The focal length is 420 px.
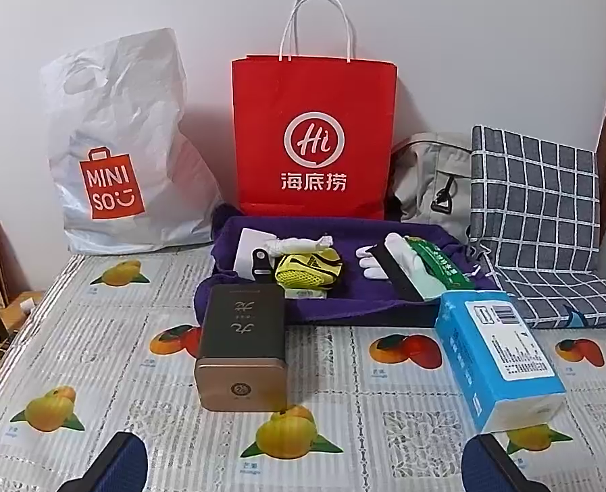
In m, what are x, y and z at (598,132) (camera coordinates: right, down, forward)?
(0.612, -0.272, 0.692)

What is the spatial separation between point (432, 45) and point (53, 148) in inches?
24.18

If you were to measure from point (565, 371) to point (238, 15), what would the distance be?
0.692m

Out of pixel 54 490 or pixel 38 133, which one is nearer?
pixel 54 490

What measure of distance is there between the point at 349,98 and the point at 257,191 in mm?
197

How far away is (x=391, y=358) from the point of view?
0.435m

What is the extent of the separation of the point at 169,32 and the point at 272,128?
20.4cm

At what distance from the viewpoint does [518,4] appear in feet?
1.895

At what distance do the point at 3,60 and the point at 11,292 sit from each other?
1.772 ft

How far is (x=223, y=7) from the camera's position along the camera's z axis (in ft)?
1.916

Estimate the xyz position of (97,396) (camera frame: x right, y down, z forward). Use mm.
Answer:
(-213, 146, 368)

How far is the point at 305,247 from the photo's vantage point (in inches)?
20.05

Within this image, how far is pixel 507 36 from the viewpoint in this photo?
611 mm

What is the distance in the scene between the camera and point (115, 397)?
37.1 centimetres

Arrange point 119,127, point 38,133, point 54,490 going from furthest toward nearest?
point 38,133 → point 119,127 → point 54,490

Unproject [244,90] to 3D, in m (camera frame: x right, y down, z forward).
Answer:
(-0.080, -0.224, 0.557)

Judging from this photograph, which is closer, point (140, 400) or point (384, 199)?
point (140, 400)

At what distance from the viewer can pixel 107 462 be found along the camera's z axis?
0.081 metres

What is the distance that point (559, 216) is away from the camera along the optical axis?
0.589 metres

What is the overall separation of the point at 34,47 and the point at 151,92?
352 mm

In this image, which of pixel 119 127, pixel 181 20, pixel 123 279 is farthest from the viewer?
pixel 181 20

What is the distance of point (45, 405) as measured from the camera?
0.350 metres

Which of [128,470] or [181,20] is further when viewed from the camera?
[181,20]
